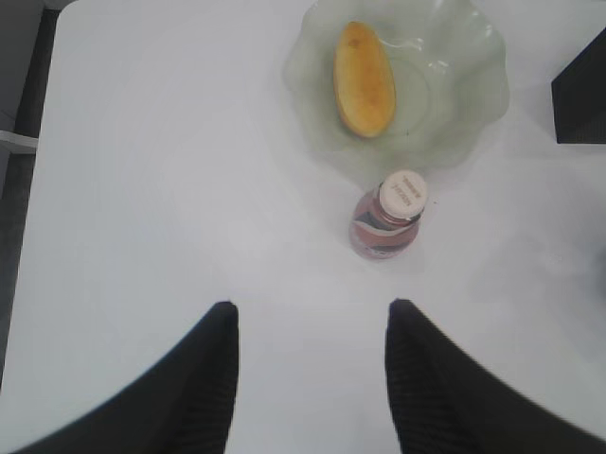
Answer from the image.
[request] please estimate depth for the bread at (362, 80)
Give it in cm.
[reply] Roughly 44.5 centimetres from the viewpoint.
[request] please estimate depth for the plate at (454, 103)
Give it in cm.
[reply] Roughly 49.5 centimetres from the viewpoint.
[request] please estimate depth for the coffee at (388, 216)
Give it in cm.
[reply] Roughly 33.0 centimetres from the viewpoint.
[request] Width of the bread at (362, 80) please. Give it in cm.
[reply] 5.9 centimetres or so.
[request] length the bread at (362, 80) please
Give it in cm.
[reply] About 11.7 centimetres.
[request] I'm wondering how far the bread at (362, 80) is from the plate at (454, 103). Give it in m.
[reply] About 0.115 metres.
